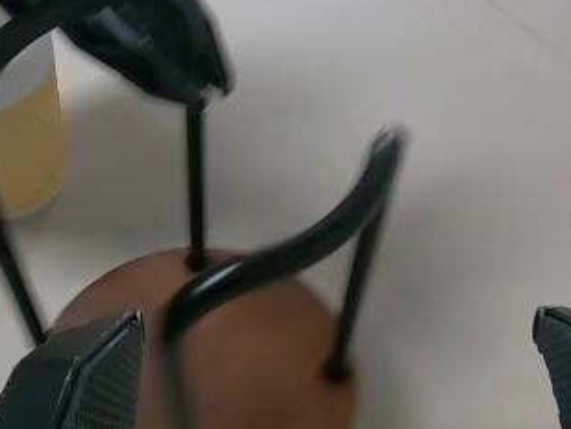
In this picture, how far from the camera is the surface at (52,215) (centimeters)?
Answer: 32
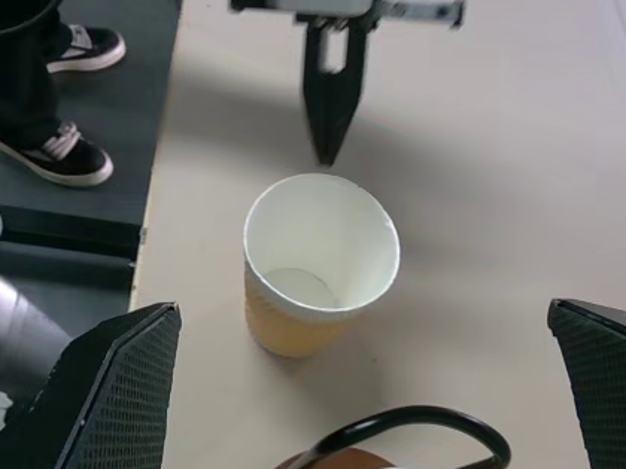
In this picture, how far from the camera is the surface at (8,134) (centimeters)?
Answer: 113
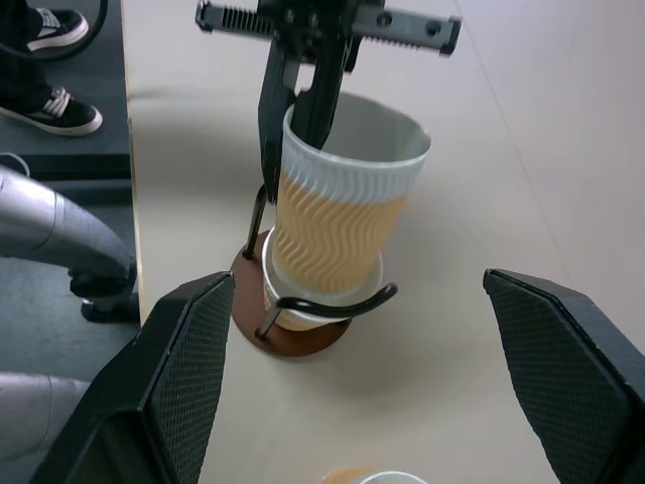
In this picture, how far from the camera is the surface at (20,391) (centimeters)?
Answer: 41
